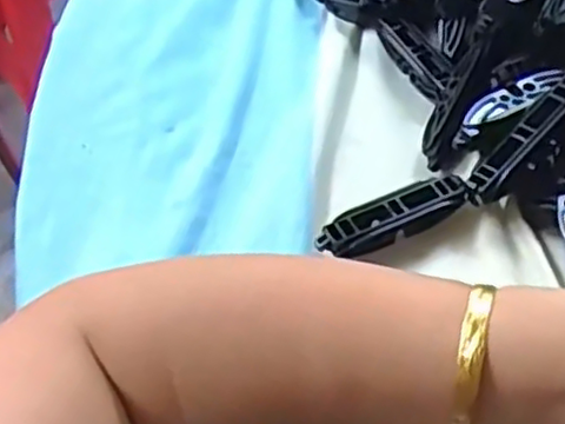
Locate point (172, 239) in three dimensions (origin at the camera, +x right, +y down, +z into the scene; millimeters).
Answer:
(-57, 14, 401)

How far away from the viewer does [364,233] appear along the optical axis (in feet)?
1.226

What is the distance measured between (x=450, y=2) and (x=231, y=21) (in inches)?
5.77

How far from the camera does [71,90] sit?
48.0 cm

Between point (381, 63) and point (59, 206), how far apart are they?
21.0cm

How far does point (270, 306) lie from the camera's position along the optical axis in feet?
0.914

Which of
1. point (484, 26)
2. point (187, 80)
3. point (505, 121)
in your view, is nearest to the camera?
point (505, 121)

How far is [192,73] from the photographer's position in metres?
0.486

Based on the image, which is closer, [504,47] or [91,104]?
[504,47]

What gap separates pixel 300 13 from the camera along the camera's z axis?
1.700 feet

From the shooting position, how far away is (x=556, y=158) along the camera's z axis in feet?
1.309

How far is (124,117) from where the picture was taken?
1.518ft

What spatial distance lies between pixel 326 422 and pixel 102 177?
21.3 centimetres

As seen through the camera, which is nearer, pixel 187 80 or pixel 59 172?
pixel 59 172

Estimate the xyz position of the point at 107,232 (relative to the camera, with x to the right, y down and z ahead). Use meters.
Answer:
(-0.091, 0.011, 0.405)

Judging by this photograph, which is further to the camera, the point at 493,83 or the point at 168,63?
the point at 168,63

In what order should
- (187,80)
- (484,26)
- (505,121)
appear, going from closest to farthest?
(505,121) < (484,26) < (187,80)

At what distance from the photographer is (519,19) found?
1.400 feet

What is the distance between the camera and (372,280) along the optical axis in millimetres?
280

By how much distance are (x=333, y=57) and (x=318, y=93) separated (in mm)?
38

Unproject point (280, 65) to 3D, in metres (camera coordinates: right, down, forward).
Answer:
(-0.001, -0.089, 0.479)

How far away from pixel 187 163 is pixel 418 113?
13.8 cm
